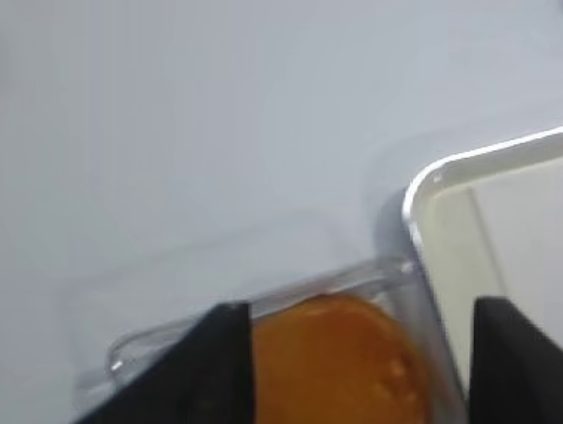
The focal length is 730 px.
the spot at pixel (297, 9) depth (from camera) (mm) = 384
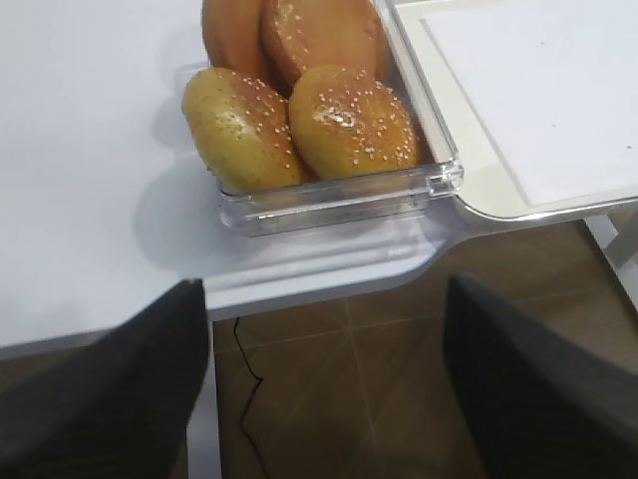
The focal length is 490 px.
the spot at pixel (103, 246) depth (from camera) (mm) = 302
